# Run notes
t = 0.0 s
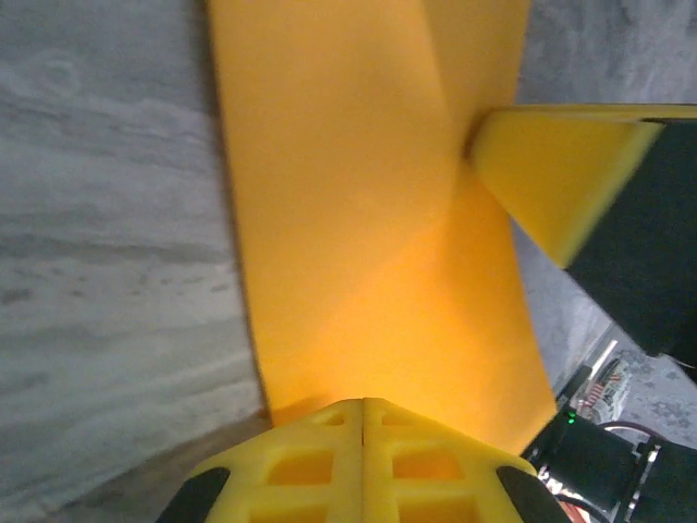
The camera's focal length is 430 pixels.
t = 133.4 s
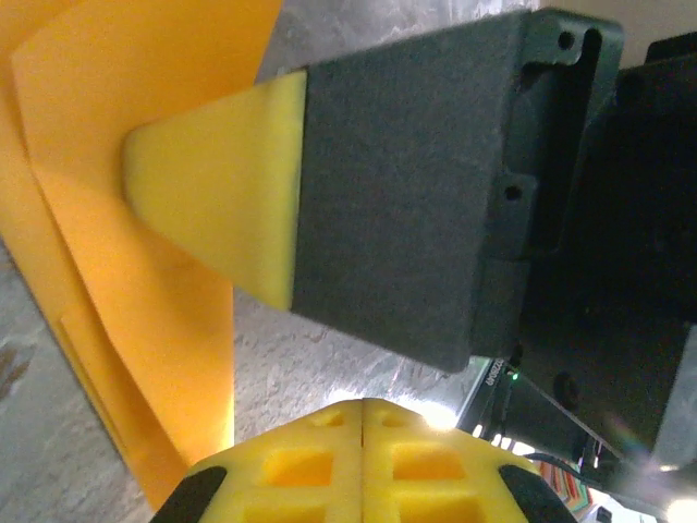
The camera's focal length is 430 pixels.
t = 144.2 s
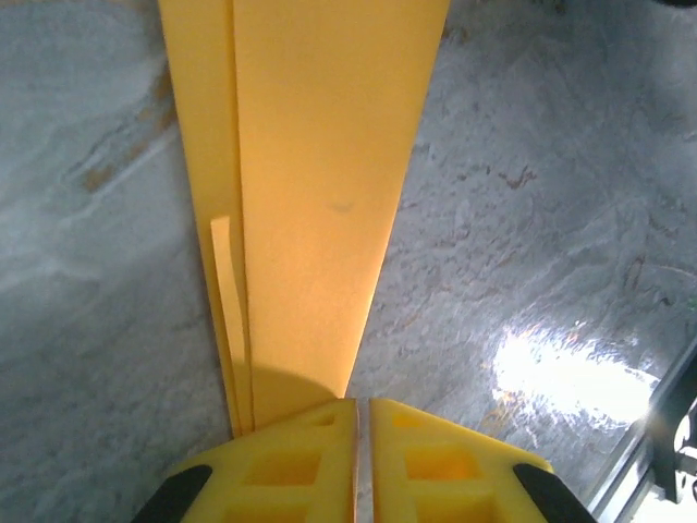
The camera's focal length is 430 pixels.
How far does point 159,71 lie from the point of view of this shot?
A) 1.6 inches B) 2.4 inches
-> B
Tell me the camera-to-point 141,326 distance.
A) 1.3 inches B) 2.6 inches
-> B
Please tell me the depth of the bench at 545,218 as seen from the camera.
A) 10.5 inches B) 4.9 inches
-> B
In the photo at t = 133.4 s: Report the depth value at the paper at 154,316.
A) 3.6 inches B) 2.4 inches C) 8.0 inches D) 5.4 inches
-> A
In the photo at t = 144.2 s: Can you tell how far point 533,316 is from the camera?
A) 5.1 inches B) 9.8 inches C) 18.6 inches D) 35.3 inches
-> A
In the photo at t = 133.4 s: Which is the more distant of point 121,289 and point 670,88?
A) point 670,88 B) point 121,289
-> B
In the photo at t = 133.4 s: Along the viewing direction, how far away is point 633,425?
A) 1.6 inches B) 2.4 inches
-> B
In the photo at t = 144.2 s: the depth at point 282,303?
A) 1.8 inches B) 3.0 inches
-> B
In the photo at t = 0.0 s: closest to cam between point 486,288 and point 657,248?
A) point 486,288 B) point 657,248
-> B
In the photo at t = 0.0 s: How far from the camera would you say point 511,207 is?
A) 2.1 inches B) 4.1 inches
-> B
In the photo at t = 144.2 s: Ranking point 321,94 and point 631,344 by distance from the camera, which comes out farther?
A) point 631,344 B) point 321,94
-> A
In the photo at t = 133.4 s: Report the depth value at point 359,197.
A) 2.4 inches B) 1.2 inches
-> A
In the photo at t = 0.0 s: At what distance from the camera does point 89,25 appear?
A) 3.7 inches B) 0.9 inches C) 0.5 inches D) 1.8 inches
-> D
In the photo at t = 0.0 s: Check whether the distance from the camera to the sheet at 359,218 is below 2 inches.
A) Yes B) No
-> B
